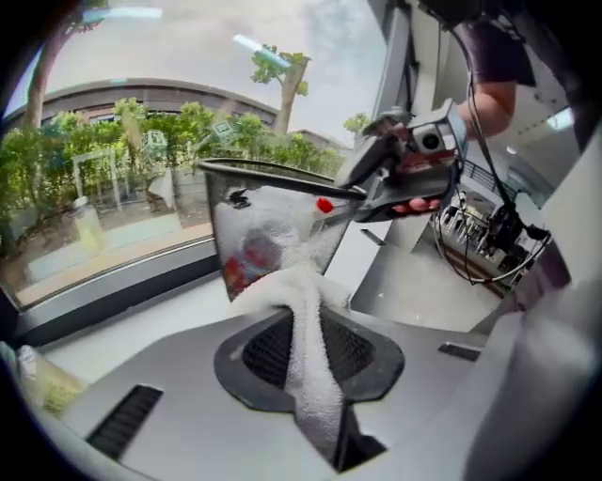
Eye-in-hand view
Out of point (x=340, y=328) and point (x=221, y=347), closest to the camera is point (x=221, y=347).
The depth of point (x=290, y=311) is 100 mm.
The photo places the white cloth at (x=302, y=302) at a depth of 103 mm.
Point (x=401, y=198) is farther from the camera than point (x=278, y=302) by 36 mm.
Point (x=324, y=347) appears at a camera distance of 91 mm.
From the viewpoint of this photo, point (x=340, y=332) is 79 mm away.
